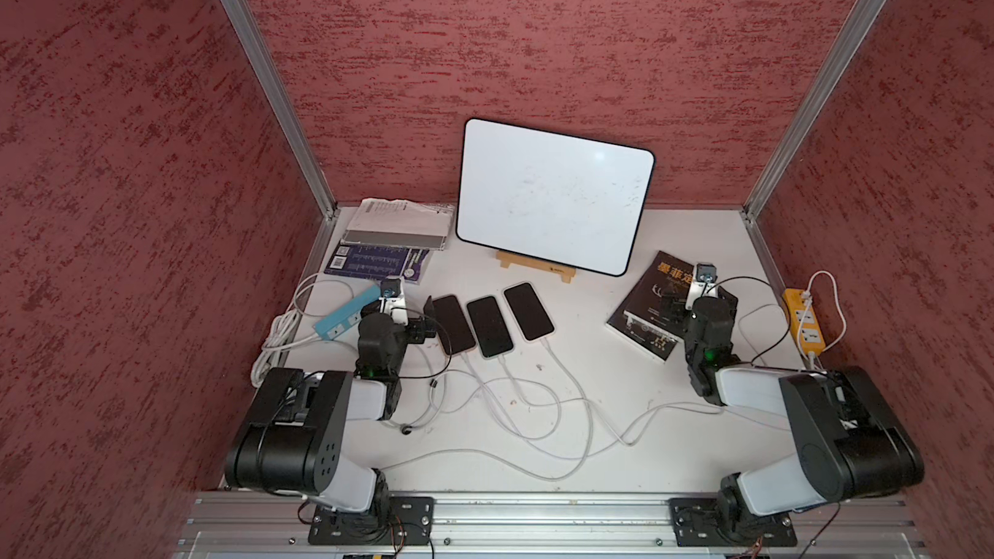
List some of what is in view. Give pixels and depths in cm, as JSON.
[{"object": "purple and grey booklet", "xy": [387, 239], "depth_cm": 111.3}, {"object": "white board with black frame", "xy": [571, 202], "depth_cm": 98.3}, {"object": "white power strip cord", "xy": [807, 296], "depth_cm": 101.6}, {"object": "white coiled cable left edge", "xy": [277, 340], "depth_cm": 98.0}]
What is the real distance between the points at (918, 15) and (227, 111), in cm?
125.0
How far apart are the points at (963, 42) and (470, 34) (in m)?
0.820
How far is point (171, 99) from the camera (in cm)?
71.5
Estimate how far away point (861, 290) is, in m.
0.883
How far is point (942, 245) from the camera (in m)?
0.714
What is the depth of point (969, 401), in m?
0.668
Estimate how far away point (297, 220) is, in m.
1.121
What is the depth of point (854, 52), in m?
0.903
